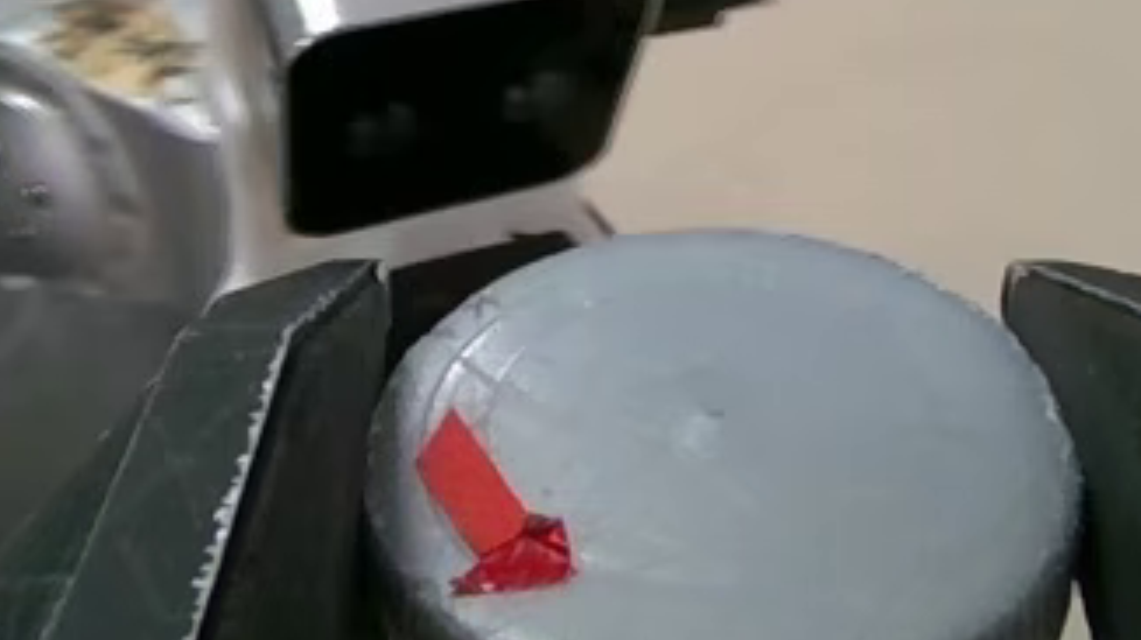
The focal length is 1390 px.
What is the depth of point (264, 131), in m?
0.16
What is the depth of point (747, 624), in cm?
7.6
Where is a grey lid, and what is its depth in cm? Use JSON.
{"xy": [803, 459], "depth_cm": 8.5}
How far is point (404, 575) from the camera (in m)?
0.08
